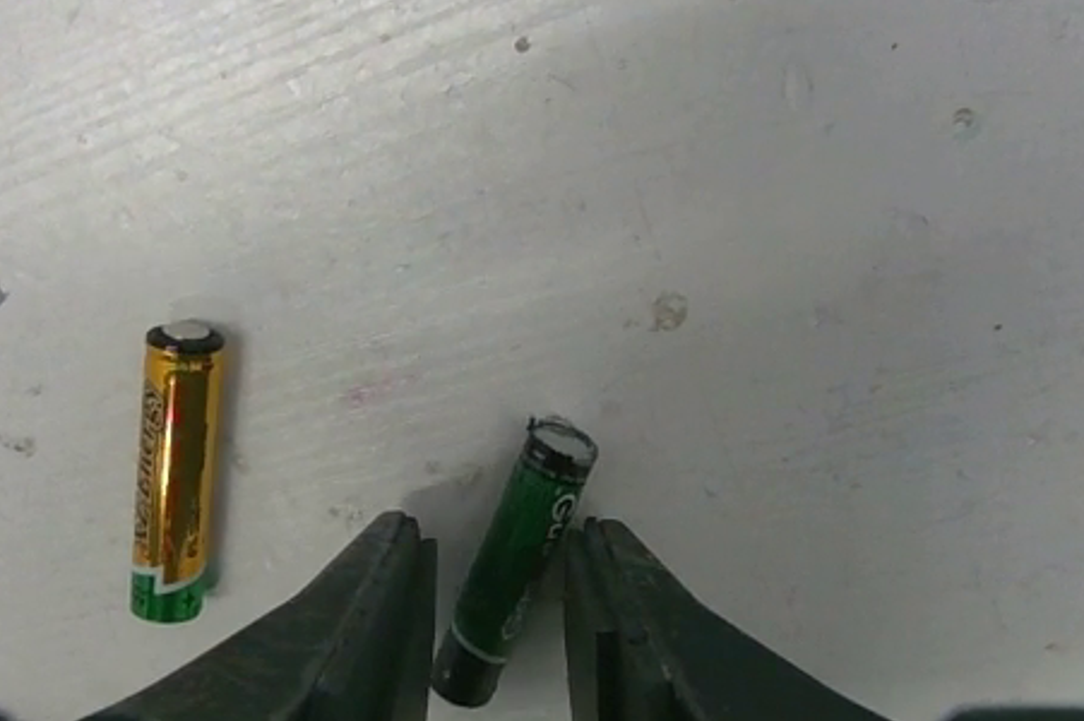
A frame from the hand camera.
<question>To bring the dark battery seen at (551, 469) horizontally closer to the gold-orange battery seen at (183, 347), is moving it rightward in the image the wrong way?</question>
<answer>Yes</answer>
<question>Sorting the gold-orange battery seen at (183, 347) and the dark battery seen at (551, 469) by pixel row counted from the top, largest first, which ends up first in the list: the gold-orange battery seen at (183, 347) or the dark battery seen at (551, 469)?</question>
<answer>The dark battery</answer>
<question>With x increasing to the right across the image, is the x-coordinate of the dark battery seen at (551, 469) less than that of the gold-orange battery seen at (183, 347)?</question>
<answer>No</answer>
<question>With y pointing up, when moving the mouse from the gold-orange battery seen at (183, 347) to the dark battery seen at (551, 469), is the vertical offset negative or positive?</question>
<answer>Negative</answer>
